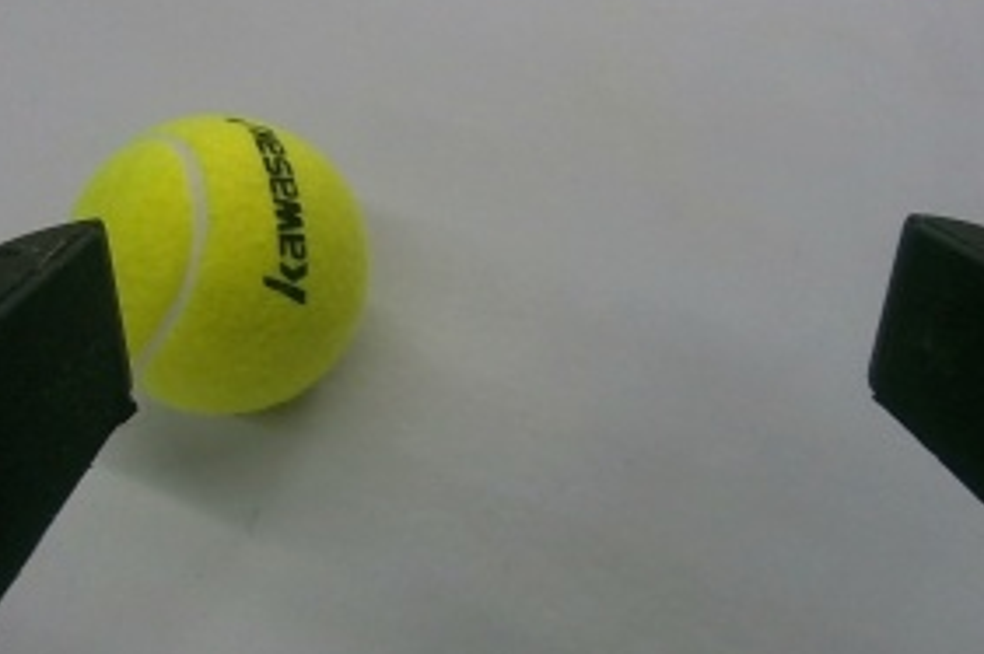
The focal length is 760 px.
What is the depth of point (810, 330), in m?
0.204
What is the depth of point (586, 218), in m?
0.231
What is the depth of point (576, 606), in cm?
15.7
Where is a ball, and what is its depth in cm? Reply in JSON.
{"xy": [225, 264], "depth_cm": 14.5}
